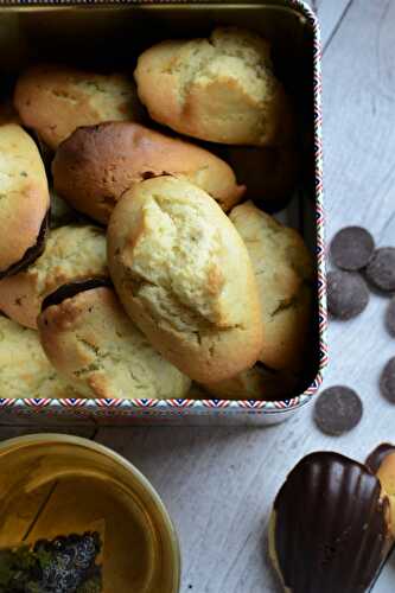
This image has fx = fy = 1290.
Comparing the chocolate disc at (337,410) and the golden brown madeleine at (186,279), the more distant object is the chocolate disc.
Comparing pixel (199,438) and pixel (227,311), the more distant object is pixel (199,438).
The distance separating pixel (227,311) and the chocolate disc at (337,410) is roughly 105 mm.
Going straight from the golden brown madeleine at (186,279) to pixel (199,438) covers 118 mm.
